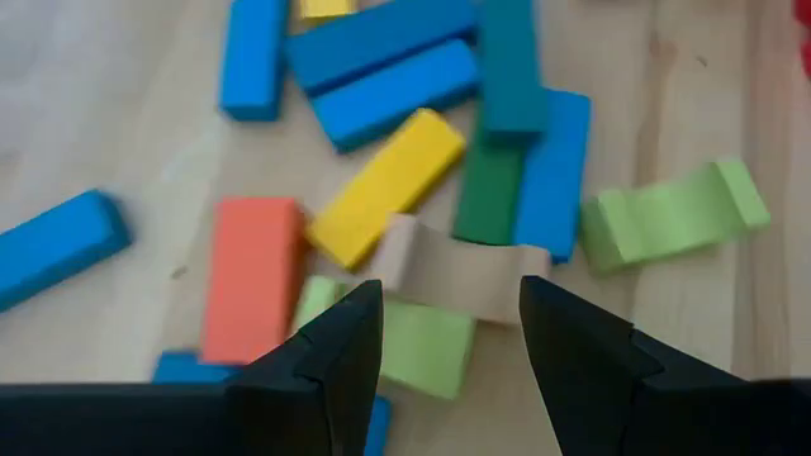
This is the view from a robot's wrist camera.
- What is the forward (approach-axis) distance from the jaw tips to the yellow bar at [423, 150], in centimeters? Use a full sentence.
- Along where the gripper points, the separation between its tips and the yellow bar at [423, 150] is 8.0 centimeters.
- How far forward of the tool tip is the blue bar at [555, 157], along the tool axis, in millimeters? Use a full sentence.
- The along-axis distance from the fingertips to the blue bar at [555, 157] works out to 78 millimeters.
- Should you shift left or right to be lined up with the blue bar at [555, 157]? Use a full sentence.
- With the gripper as reference, the blue bar at [555, 157] sits to the right.
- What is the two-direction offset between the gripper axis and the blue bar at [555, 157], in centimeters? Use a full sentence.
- The alignment correction needed for the blue bar at [555, 157] in gripper coordinates is 5.2 centimeters right and 2.6 centimeters up.
